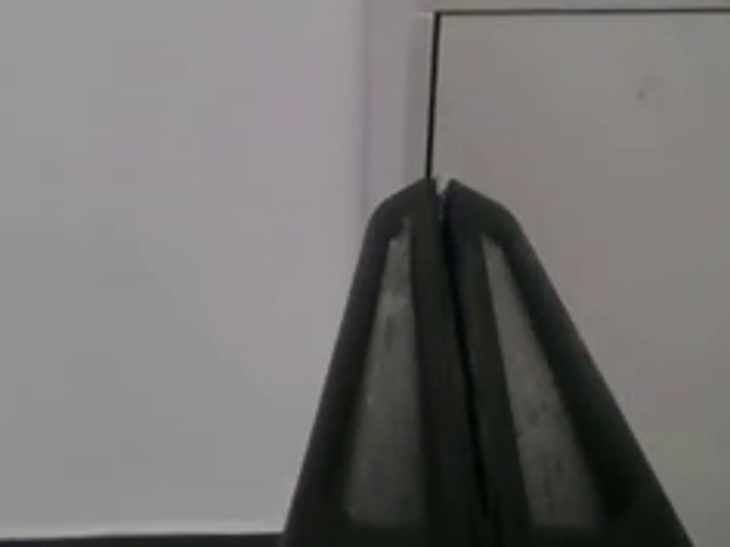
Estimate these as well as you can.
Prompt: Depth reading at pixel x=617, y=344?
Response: 43.1 cm

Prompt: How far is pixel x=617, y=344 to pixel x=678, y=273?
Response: 4.2 cm

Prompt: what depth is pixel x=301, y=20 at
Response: 58.3 cm

